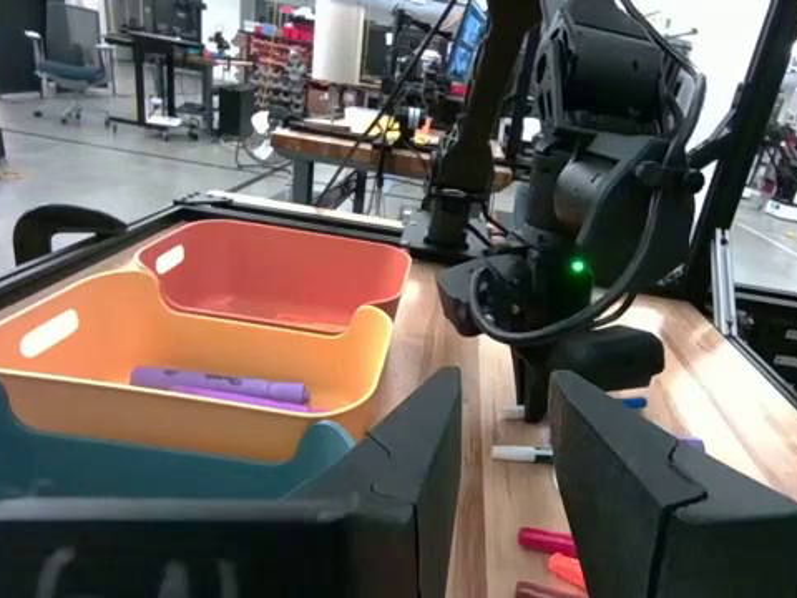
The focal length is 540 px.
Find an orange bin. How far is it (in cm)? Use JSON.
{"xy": [62, 351], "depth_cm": 34.0}
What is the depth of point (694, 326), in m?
0.72
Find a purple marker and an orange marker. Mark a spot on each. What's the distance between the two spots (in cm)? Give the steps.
Purple marker: pixel (191, 379), depth: about 36.0 cm
Orange marker: pixel (565, 565), depth: about 30.6 cm
Offset in the image plane: about 26.1 cm
Depth offset = 36.0 - 30.6 = 5.4 cm
Straight-line distance = sqrt(offset in the image plane^2 + depth offset^2) = sqrt(26.1^2 + 5.4^2) = 26.7 cm
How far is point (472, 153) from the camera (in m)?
0.67
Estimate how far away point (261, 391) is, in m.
0.37
